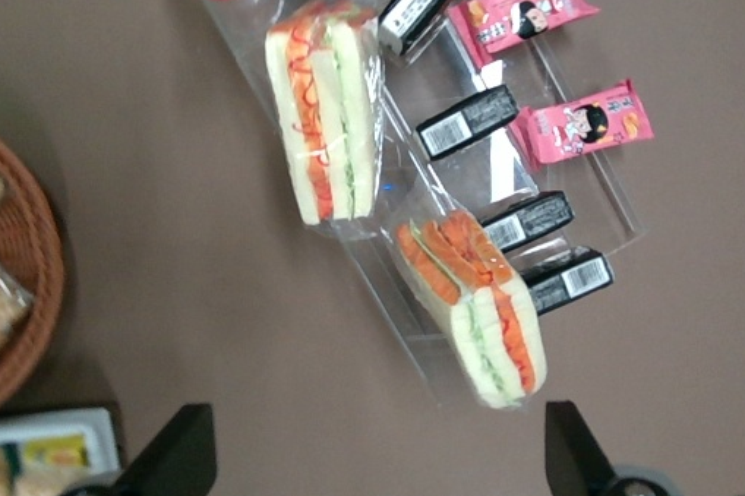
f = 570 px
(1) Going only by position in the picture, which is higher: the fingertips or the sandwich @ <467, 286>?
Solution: the sandwich @ <467, 286>
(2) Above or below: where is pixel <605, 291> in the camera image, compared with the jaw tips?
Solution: above
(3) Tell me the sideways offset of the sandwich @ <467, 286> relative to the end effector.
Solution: right 34 mm
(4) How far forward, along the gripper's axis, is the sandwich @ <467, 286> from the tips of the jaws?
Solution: roughly 148 mm
